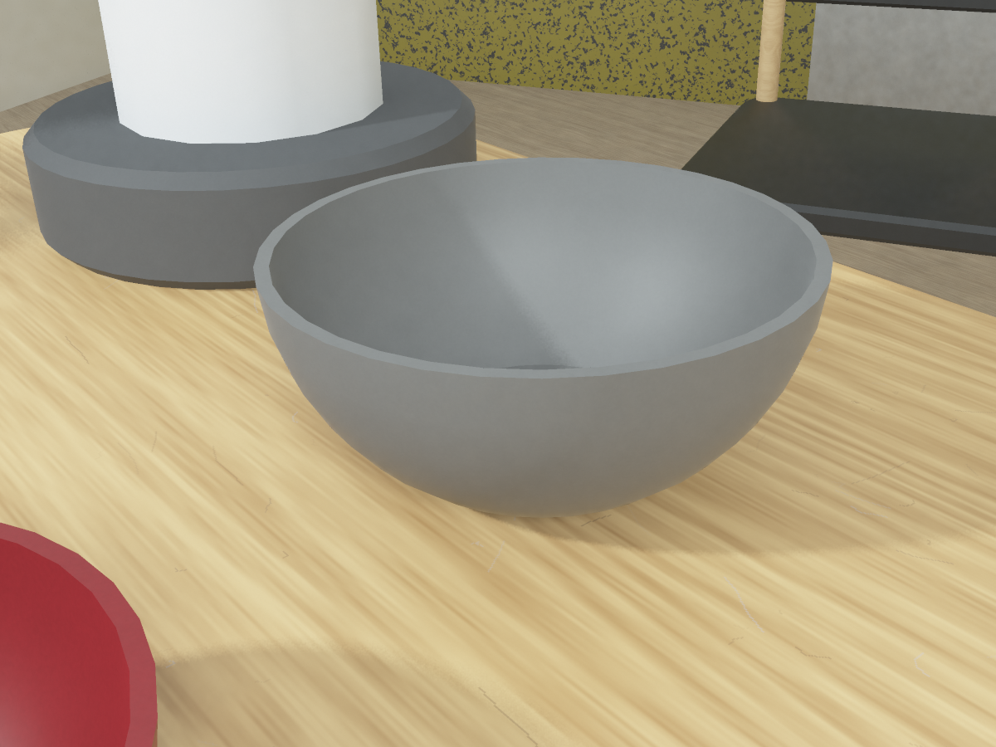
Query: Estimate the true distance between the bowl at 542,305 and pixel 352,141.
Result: 0.094 meters
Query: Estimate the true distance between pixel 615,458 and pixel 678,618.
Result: 0.032 meters
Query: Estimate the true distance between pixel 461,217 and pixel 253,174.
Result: 0.072 meters
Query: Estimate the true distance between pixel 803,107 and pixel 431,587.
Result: 1.460 meters
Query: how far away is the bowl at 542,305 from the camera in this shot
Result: 0.289 meters
